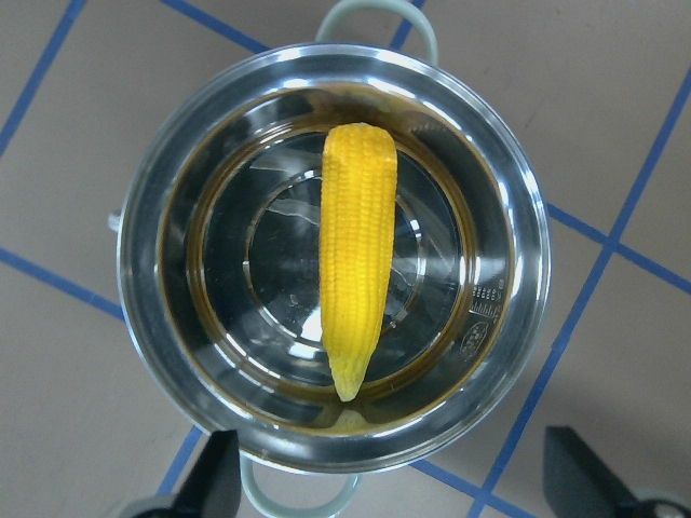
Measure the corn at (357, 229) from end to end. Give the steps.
True size ≈ 17.5 cm
Edges: (351, 400), (361, 123)
Size in the image = √((361 - 351)² + (400 - 123)²) = 277 px
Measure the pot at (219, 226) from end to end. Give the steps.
True size ≈ 23.5 cm
Edges: (118, 257), (550, 257)
Size in the image = 550 - 118 = 432 px
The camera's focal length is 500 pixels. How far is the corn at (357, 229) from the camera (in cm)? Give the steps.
Distance from the camera = focal length × true size / size in the image = 500 × 17.5 / 277 = 31.6 cm
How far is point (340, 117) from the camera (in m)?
0.311
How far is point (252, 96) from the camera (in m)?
0.274
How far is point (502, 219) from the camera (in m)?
0.289
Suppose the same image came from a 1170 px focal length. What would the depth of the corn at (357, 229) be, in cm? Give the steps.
Distance from the camera = focal length × true size / size in the image = 1170 × 17.5 / 277 = 73.9 cm
